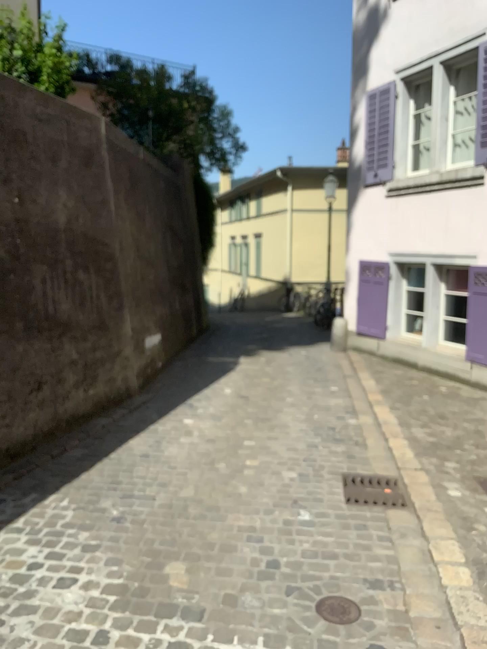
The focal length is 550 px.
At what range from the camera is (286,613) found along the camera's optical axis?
2211 millimetres

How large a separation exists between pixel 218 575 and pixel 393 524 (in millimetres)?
1061

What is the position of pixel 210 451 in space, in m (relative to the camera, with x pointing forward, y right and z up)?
(4.11, -0.25, -0.96)

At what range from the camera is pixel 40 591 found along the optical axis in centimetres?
232

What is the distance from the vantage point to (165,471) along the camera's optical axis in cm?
367

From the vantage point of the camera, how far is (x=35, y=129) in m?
4.31

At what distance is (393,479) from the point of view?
11.9ft

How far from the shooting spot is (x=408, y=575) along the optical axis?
250 centimetres

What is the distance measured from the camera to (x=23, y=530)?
2.84 m

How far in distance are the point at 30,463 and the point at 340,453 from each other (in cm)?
220

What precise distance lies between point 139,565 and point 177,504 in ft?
2.17

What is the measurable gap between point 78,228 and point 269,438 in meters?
2.43

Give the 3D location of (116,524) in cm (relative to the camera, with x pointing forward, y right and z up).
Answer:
(290, -67, -106)

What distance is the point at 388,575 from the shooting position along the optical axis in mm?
2492

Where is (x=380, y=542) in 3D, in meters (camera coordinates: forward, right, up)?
(2.78, 0.69, -1.11)

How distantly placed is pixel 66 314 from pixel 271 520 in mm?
2475

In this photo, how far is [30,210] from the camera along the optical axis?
4.16 meters
